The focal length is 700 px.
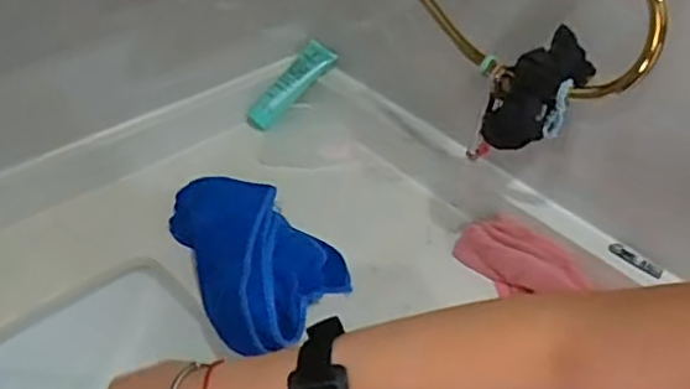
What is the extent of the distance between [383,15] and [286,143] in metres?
0.179

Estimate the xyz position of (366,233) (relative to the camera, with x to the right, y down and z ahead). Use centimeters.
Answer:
(2.2, 3.9, 69.8)

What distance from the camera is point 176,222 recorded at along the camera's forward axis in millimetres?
660

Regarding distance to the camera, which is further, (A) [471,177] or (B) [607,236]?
(A) [471,177]

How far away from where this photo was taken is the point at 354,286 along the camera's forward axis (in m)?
0.652

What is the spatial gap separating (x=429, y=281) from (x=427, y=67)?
0.759ft

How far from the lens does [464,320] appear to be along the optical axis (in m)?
0.399

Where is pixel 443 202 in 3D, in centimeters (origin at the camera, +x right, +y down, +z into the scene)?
(10.4, 0.9, 74.2)

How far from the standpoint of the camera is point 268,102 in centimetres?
81.4

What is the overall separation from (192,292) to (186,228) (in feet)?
0.196

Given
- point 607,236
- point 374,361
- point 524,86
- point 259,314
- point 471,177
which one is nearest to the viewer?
point 374,361

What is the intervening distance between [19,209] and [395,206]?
0.363 m

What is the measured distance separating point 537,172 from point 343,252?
0.203 metres

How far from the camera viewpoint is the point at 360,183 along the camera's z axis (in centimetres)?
76.1

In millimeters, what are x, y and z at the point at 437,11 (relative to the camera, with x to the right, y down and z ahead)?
(78, -154, 590)

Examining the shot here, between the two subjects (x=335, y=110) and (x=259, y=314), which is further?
(x=335, y=110)

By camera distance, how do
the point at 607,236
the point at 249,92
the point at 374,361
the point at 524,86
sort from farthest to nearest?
1. the point at 249,92
2. the point at 607,236
3. the point at 524,86
4. the point at 374,361

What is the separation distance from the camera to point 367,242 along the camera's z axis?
27.16 inches

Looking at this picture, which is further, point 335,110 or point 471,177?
point 335,110

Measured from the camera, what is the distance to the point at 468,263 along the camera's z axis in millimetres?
665

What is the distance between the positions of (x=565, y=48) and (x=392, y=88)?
0.908 feet

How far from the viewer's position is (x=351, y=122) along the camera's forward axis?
81.6 cm

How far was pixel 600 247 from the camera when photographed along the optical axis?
0.641 m
